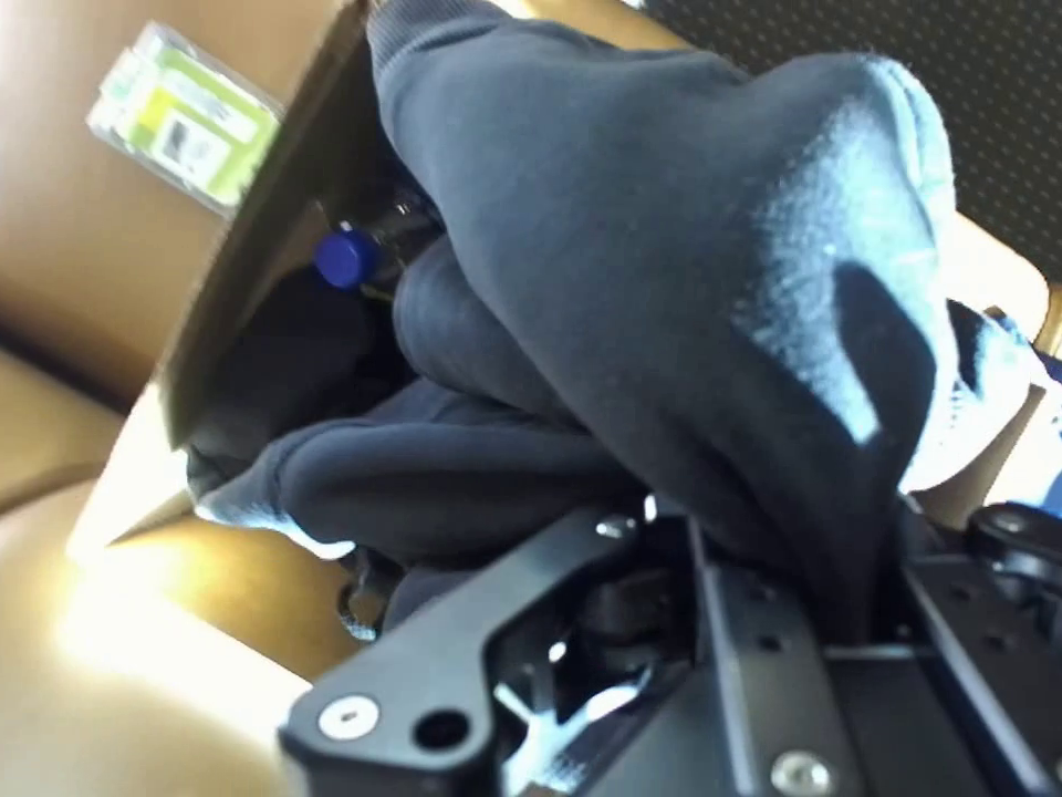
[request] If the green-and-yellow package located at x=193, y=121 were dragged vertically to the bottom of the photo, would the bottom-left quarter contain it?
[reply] Yes
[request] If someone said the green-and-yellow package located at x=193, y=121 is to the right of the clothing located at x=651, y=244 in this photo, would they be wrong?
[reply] Yes
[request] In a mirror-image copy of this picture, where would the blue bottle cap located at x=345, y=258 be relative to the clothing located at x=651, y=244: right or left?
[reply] Right
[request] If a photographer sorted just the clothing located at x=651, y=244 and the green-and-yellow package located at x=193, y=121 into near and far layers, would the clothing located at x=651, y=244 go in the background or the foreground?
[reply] The foreground
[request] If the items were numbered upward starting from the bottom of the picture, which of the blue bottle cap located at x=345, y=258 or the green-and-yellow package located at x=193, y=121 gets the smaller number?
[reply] The blue bottle cap
